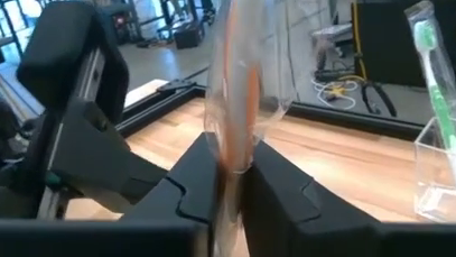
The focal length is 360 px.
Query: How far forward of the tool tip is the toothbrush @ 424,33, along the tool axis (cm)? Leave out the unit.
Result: 25.4
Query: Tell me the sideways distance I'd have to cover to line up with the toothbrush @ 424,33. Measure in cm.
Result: 20.9 right
